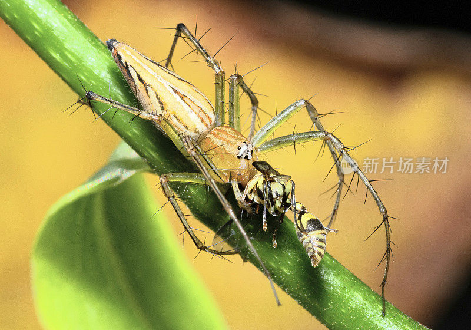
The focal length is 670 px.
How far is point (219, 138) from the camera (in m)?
0.031
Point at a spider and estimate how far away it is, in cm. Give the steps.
Position in the image: (231, 145)
Edge pixels: (108, 46), (386, 273)
Size in pixels = √((386 − 108)² + (273 − 46)²) = 359 px
Real size ≈ 1.6 cm
Distance from the camera = focal length × real size / size in pixels = 670 × 1.6 / 359 = 3.0 cm
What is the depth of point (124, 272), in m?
0.032
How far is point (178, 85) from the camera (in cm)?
3.1
